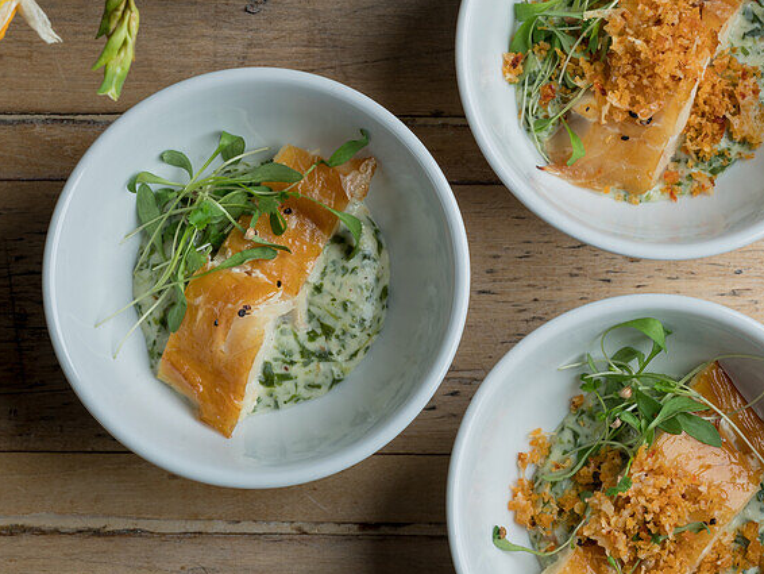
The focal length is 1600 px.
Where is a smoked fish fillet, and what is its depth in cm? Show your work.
Position in the image: (254, 293)
Endpoints: (192, 400), (361, 157)
Span in pixels = √((361 - 192)² + (400 - 157)²) = 296 px
Physical span ≈ 11.9 cm
Depth = focal length × physical span / span in pixels = 1600 × 11.9 / 296 = 64.3 cm
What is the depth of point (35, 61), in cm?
68.6
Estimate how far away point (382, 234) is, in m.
0.669
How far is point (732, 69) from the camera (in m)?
0.672
